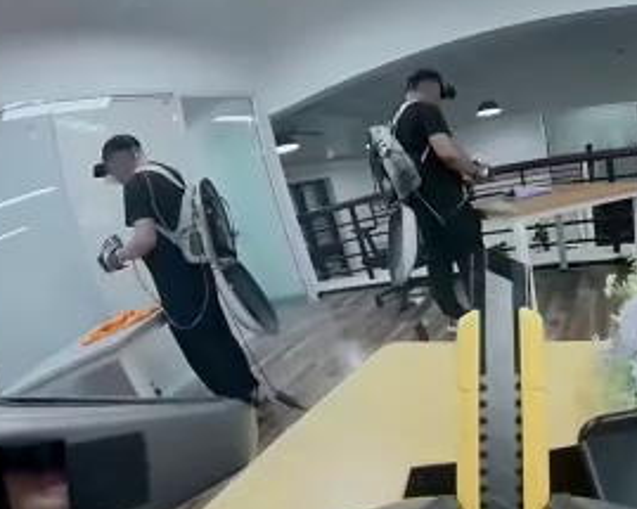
am i right that the spot at pixel column 268, row 86 is further from camera than the spot at pixel column 429, row 370
=> yes
am i right that the spot at pixel column 240, row 95 is further from camera than the spot at pixel column 242, row 290
=> yes
am i right that the spot at pixel column 233, row 278 is further from camera than the spot at pixel column 396, row 58
=> no
Find the depth of the spot at pixel column 571, row 249.
=> The distance between the lens and the spot at pixel column 571, row 249 is 2.72 meters.
dist the spot at pixel column 240, row 95 to the spot at pixel column 396, row 58?
=> The direct distance between the spot at pixel column 240, row 95 and the spot at pixel column 396, row 58 works out to 1.63 meters.
